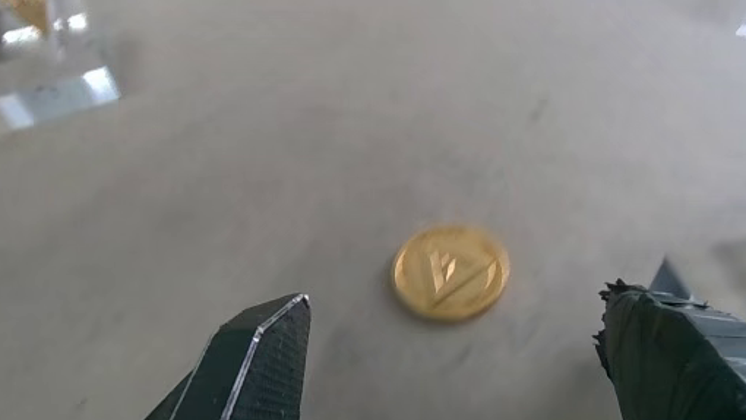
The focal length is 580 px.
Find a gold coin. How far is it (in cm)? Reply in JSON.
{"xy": [452, 270], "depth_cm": 11.9}
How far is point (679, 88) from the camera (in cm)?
15.0
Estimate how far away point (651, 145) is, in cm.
13.7
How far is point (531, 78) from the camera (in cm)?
15.4
